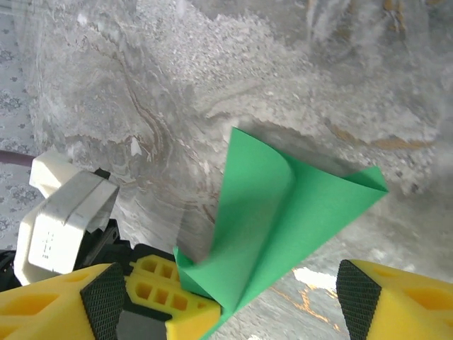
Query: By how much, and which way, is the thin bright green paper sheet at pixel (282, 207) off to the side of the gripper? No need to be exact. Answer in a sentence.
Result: Compared with the fingertips, the thin bright green paper sheet at pixel (282, 207) sits off to the side by 3 centimetres to the right.
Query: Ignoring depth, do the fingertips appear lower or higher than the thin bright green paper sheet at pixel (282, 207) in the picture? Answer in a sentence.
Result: The fingertips are lower in the picture.
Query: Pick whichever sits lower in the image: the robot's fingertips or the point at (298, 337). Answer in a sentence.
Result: The point at (298, 337) is lower in the image.
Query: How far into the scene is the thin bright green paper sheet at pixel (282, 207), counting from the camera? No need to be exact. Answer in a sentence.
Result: The estimated depth of the thin bright green paper sheet at pixel (282, 207) from the camera is 14 centimetres.
